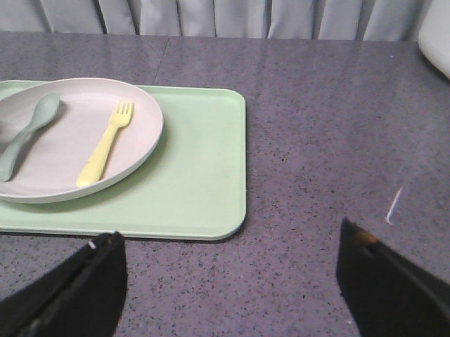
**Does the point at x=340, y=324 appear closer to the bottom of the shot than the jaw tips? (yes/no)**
Yes

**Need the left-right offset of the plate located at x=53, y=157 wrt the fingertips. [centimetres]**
20.3 centimeters left

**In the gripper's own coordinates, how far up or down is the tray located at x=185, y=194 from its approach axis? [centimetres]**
9.2 centimeters down

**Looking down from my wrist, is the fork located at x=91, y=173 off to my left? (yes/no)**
Yes

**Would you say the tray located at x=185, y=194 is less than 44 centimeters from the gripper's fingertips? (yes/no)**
Yes

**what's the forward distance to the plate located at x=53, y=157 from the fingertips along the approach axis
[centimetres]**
About 28.3 centimeters

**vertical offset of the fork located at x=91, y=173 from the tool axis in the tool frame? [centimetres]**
7.9 centimeters down

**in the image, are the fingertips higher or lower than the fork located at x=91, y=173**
Lower

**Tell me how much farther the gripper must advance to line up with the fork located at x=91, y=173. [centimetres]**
About 25.9 centimeters

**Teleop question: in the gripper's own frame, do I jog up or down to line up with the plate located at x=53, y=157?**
Down

